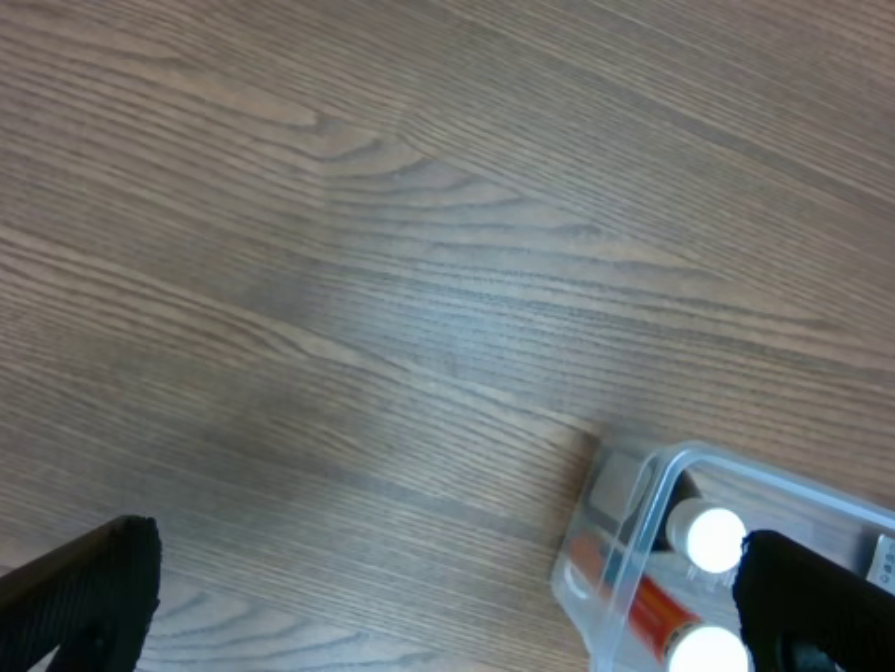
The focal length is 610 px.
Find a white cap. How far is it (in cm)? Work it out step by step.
Position in the image: (707, 531)
Edge pixels: (692, 562), (719, 509)
Apparent size = √((719 − 692)² + (562 − 509)²) = 59 px
Actual size ≈ 2.7 cm
Depth = focal length × actual size ÷ apparent size = 610 × 2.7 ÷ 59 = 27.9 cm
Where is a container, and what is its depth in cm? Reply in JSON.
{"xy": [627, 559], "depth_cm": 29.5}
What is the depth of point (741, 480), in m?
0.404
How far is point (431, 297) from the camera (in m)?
0.366
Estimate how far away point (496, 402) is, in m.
0.374
